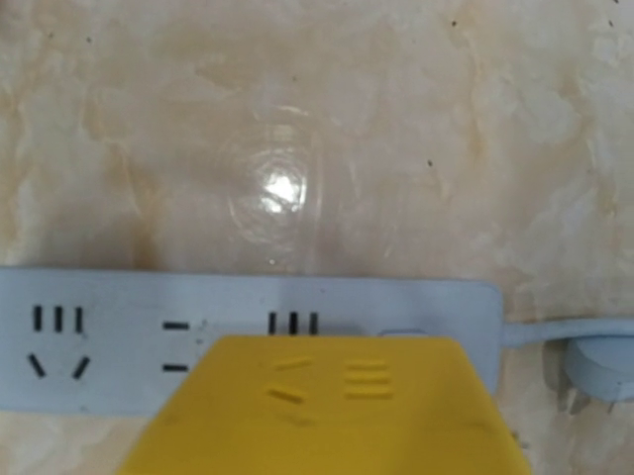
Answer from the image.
Question: Could you estimate how far the surface at (193, 316) is from the camera (cm)?
Answer: roughly 14.6 cm

Question: From the camera, how far is the surface at (123, 53) (cm)?
Answer: roughly 16.7 cm

Question: At what distance from the camera does the surface at (376, 222) appear (cm)?
Answer: roughly 18.7 cm

